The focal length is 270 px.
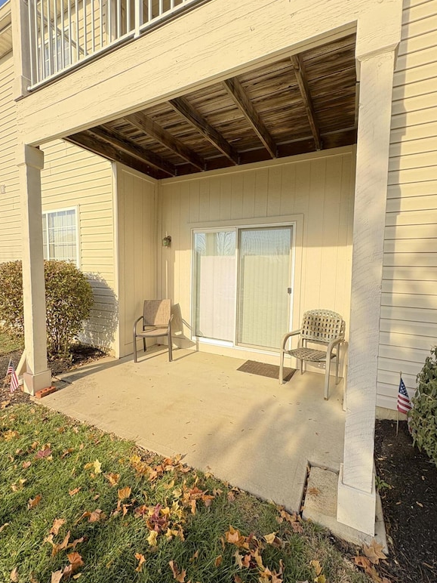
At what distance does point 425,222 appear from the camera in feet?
7.40

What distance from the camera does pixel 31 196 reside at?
115 inches

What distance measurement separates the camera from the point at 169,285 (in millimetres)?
4909

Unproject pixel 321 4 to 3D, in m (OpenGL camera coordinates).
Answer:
(0.55, 1.54, -1.41)

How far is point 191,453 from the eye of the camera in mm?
2100

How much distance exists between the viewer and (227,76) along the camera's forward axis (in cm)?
177

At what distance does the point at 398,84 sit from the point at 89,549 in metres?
3.84

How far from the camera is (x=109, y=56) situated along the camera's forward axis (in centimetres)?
221

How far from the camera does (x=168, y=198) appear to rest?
4.79m

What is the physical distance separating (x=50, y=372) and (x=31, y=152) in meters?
2.44

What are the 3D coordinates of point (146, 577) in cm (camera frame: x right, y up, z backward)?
(-33, -133, -129)

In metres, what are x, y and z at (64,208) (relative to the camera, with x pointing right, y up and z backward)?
(-2.82, 1.52, -5.01)

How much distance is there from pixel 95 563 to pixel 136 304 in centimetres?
356

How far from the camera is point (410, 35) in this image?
2.16m

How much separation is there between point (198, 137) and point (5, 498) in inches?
153

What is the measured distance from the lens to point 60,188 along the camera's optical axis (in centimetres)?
504

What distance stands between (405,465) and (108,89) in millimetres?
3695

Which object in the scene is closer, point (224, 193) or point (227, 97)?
point (227, 97)

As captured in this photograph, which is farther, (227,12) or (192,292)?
(192,292)

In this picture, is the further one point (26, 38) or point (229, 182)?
point (229, 182)

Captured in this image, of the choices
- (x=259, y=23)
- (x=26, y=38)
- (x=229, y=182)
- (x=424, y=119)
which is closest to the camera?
(x=259, y=23)

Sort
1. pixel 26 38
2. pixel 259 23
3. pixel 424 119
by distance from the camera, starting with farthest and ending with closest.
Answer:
pixel 26 38, pixel 424 119, pixel 259 23

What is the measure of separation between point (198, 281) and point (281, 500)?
11.3 ft
